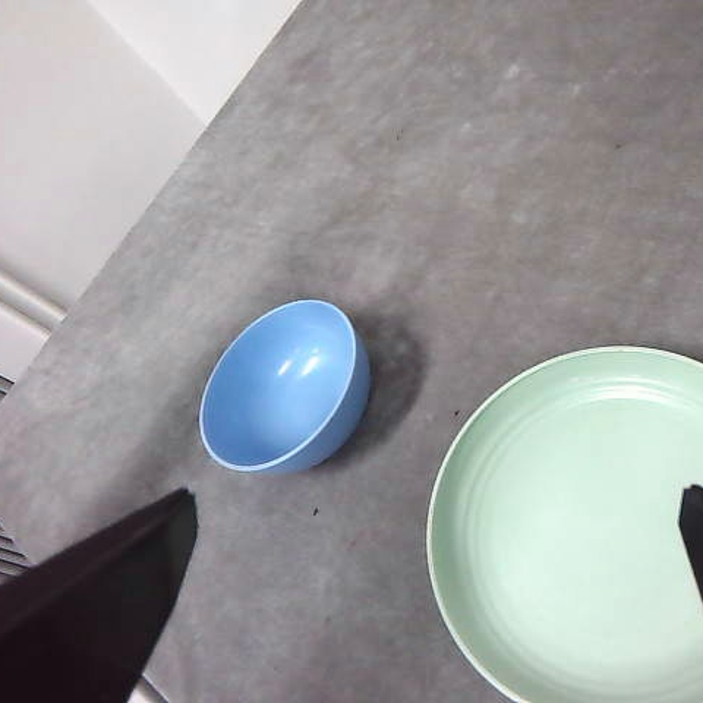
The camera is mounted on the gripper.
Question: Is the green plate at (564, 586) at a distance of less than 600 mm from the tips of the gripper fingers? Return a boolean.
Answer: True

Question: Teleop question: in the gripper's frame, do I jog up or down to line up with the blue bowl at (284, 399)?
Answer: Down

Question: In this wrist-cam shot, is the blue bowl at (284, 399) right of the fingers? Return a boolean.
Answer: False

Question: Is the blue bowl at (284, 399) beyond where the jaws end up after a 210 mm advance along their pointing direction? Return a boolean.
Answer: True

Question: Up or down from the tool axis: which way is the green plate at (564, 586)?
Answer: Down

